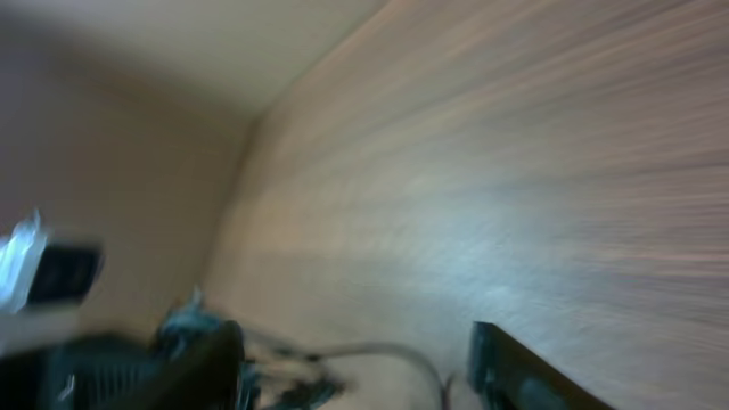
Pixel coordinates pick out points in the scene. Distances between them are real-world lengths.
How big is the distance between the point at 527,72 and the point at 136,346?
0.320 meters

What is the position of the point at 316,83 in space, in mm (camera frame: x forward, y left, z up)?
(678, 82, 221)

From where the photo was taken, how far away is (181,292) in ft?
2.930

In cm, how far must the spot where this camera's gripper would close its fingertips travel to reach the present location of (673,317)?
15.2

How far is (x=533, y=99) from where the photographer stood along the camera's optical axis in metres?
0.262

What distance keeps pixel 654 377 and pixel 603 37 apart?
198mm

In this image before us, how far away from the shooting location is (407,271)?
0.308 meters

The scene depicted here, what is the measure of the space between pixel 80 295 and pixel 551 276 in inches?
11.39

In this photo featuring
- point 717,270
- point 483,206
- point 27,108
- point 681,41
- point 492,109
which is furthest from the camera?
point 27,108

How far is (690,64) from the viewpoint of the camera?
188 mm

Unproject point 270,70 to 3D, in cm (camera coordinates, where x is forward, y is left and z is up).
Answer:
(80.8, 19.8, 29.4)

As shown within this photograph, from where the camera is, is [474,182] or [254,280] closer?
[474,182]

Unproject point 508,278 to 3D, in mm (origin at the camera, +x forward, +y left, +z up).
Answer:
(230, -92, -46)

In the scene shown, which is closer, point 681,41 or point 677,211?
point 677,211

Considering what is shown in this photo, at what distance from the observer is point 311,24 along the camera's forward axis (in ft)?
2.152

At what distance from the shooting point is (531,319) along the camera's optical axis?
0.210m

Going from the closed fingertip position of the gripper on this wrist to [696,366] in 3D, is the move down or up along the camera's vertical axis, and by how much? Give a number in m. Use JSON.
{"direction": "down", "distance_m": 0.031}

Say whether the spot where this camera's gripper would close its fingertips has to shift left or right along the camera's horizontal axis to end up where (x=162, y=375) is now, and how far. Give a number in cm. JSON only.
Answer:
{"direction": "left", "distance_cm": 3.4}

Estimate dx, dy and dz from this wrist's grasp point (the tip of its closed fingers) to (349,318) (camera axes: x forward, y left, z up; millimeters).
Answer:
(256, 11, -74)

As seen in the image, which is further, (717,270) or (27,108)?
(27,108)

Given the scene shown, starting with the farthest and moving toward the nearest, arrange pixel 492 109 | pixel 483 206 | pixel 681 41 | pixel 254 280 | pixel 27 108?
pixel 27 108
pixel 254 280
pixel 492 109
pixel 483 206
pixel 681 41

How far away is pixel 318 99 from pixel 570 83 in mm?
464

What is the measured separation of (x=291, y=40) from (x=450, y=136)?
19.93 inches

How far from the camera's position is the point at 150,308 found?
0.855m

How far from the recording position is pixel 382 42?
1.652 ft

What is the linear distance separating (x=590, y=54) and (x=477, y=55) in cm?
10.9

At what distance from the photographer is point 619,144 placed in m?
0.203
